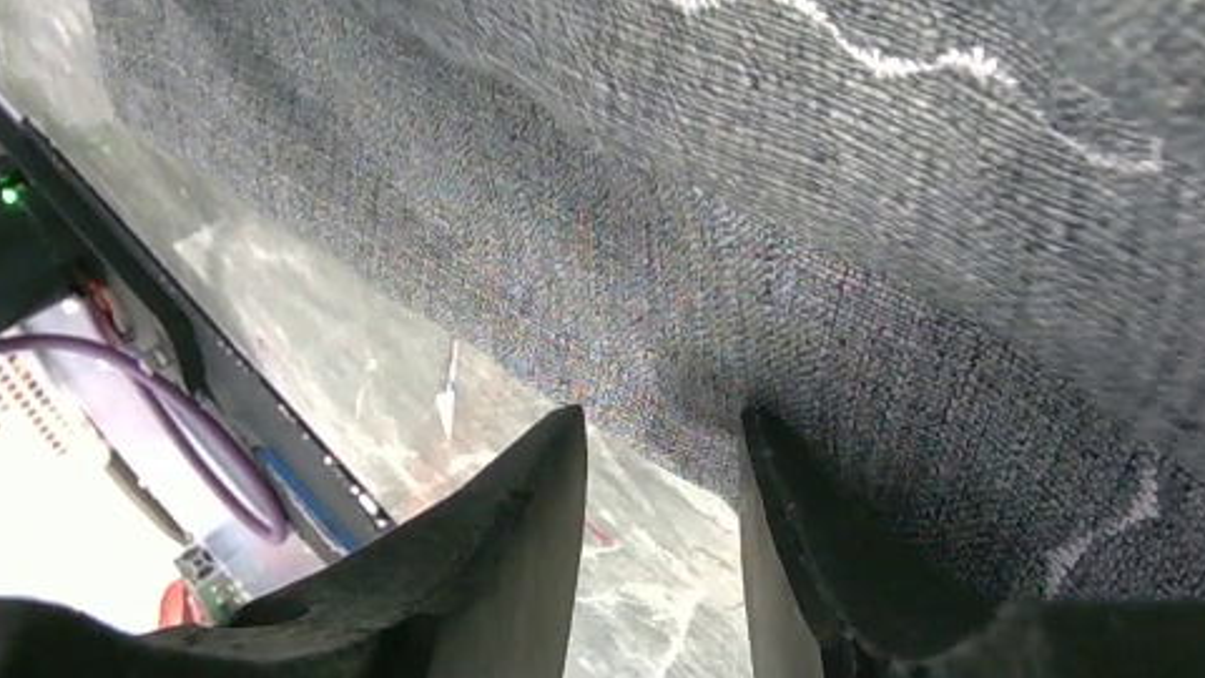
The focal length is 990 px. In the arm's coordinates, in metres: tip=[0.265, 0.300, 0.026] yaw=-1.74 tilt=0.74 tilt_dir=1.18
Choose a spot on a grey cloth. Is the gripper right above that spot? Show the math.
Grey cloth: pixel (972, 94)
Where the gripper would land: (698, 404)
Error right in the picture ~ 0.035 m
Error up in the picture ~ 0.067 m
Picture right, in the arm's axes = (cos(yaw), sin(yaw)) = (cos(-1.74), sin(-1.74)) = (-0.168, -0.986)
Picture up, in the arm's axes = (-sin(yaw), cos(yaw)) = (0.986, -0.168)
Move = error right * picture right + error up * picture up = 0.035 * (-0.168, -0.986) + 0.067 * (0.986, -0.168) = (0.060, -0.046) m
Target = tip + move = (0.265, 0.300) + (0.060, -0.046) = (0.325, 0.254) m
Distance to move = sqrt(0.060**2 + (-0.046)**2) = 0.076 m
Lined up (within 0.02 m)? 0.076 >= 0.02, so no
